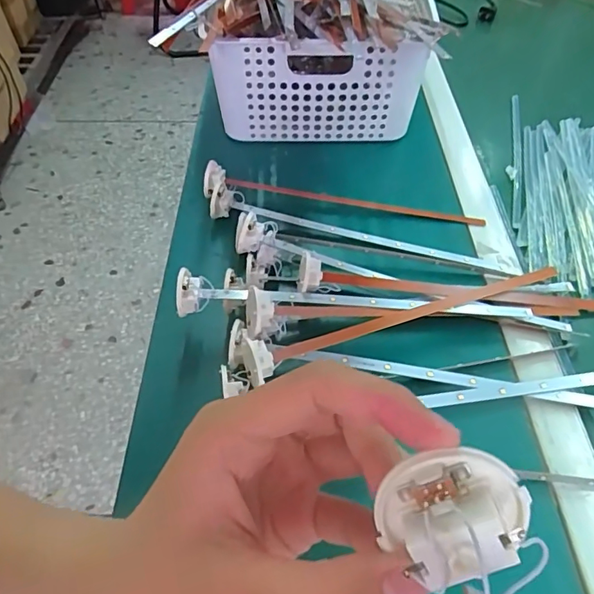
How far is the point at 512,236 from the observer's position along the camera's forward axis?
0.515 m

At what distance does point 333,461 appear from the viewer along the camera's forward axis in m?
0.174

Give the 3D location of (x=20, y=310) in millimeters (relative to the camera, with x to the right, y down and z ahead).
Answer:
(-740, 37, 1350)

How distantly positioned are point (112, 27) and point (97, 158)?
3.493 feet

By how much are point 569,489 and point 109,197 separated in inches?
61.54

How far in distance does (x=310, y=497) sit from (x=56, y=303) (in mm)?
1364

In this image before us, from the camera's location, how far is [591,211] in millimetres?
532

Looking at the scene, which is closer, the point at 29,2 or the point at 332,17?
the point at 332,17

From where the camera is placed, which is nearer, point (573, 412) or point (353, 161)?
point (573, 412)

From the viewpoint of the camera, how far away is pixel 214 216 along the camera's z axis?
20.17 inches

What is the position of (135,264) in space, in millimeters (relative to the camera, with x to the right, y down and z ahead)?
(-466, -94, 1452)

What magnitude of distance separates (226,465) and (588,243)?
48.6 cm

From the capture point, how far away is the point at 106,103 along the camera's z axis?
6.492 feet

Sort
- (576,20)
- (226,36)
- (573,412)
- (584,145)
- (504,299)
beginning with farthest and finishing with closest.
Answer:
(576,20), (584,145), (226,36), (504,299), (573,412)

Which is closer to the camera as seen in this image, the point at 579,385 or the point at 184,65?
the point at 579,385

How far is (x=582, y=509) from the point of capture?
0.340 metres

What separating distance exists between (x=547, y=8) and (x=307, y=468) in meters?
1.049

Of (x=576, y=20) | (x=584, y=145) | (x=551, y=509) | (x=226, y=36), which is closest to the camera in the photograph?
(x=551, y=509)

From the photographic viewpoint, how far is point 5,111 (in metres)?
1.578

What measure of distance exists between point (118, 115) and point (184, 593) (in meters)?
2.063

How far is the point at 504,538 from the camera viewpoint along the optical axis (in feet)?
0.391

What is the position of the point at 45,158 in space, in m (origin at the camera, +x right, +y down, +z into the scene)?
(-0.884, -0.487, 1.769)

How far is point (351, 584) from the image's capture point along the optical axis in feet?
0.420
